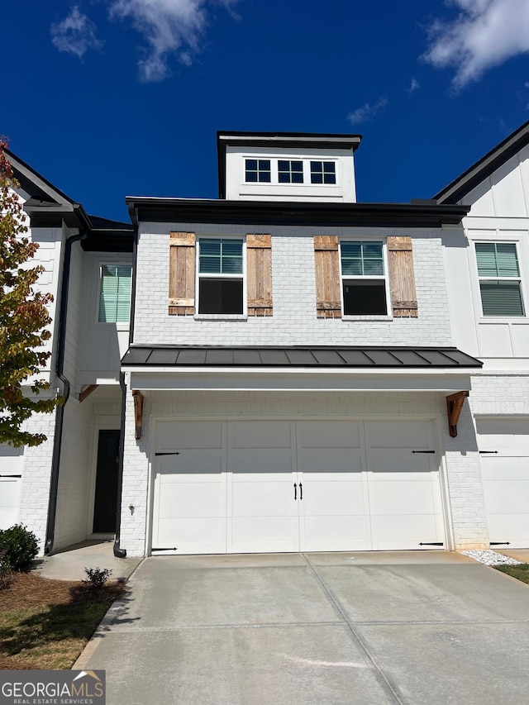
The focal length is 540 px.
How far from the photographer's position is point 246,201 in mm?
10664

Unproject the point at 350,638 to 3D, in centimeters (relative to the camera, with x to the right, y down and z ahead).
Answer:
(85, 282, 531)

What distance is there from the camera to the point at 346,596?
22.1ft

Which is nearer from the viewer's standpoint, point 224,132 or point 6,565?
point 6,565

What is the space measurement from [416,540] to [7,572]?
6725mm

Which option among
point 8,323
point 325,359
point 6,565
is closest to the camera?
point 8,323

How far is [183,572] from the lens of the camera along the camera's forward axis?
8.06 m

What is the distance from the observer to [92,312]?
11.6 meters

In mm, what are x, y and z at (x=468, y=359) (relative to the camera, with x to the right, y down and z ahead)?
(3565, 130, 9422)

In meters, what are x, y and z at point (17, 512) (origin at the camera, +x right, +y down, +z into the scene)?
(-4.36, 2.82, 9.51)

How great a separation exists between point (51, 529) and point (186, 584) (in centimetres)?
352

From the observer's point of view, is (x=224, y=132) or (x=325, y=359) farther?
(x=224, y=132)

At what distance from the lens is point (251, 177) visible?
1270 cm

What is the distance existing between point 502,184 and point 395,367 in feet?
17.5

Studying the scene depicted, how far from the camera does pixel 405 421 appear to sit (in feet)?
33.2

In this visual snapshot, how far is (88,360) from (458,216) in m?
8.19

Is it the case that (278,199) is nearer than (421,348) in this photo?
No

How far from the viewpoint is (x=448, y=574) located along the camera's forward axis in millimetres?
7891

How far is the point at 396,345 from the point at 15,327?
23.5ft

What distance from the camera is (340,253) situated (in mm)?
10859

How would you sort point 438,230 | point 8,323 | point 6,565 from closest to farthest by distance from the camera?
point 8,323 < point 6,565 < point 438,230

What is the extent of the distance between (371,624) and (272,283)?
6457 mm

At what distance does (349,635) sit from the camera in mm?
5371
